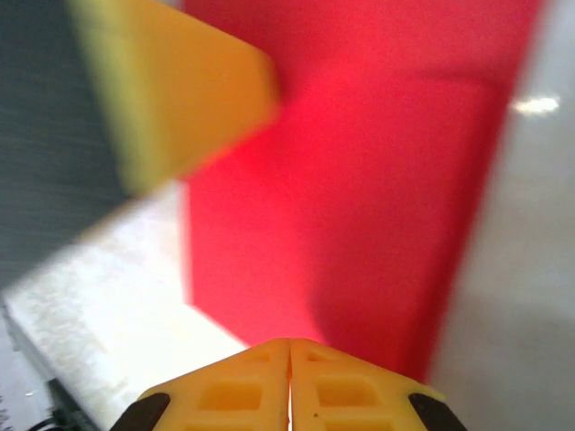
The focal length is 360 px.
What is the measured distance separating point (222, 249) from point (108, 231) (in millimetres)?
96

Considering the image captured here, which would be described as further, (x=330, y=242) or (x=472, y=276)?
(x=330, y=242)

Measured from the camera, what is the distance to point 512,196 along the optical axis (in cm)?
6.1

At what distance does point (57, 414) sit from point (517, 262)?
1.309 feet

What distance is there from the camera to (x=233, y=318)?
0.413 ft

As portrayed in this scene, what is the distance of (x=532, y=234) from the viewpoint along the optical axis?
0.06 metres

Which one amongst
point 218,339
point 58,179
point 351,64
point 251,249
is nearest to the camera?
point 58,179

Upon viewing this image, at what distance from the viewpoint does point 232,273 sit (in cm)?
12.0

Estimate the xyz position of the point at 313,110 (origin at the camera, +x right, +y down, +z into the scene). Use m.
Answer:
(0.006, -0.024, 0.083)

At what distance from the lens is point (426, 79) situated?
6.6 centimetres

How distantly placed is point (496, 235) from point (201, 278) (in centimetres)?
10.0

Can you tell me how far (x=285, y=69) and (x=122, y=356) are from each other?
0.21 m

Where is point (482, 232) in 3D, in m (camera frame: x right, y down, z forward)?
(0.036, 0.003, 0.066)

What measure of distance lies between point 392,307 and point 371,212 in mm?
23

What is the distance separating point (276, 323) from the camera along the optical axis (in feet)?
0.36

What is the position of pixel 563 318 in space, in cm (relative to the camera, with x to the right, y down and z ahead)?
(4.7, 1.8, 6.1)

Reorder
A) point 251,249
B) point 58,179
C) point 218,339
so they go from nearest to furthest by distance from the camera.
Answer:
point 58,179 < point 251,249 < point 218,339

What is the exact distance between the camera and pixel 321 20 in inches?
3.00

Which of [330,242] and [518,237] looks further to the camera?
[330,242]

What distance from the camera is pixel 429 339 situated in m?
0.08

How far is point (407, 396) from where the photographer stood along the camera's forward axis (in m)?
0.06
